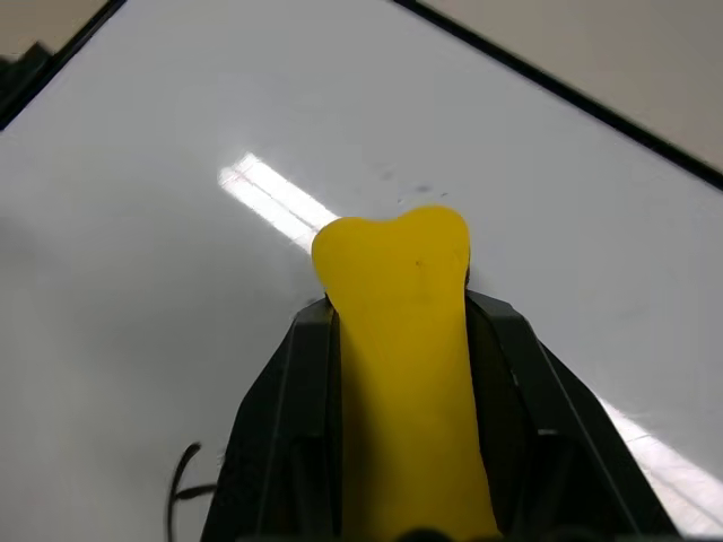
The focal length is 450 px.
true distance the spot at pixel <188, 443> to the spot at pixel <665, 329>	12.0 cm
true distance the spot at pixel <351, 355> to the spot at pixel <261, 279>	4.3 cm
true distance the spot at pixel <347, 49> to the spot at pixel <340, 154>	3.4 cm
